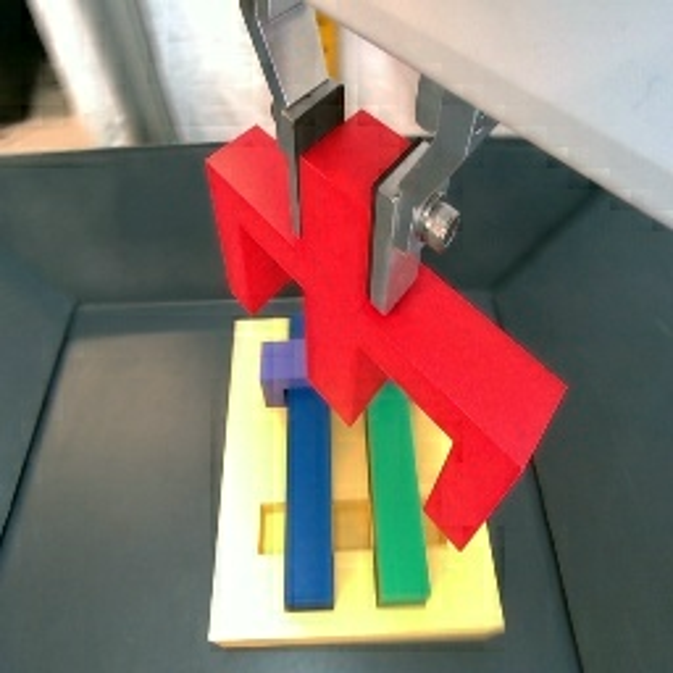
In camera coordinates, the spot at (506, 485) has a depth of 12.9 cm.
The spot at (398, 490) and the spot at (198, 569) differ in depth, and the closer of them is the spot at (398, 490).
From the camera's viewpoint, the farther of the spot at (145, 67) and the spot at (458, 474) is the spot at (145, 67).
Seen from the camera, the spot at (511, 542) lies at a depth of 39.3 cm.
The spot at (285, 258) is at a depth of 17.0 cm.
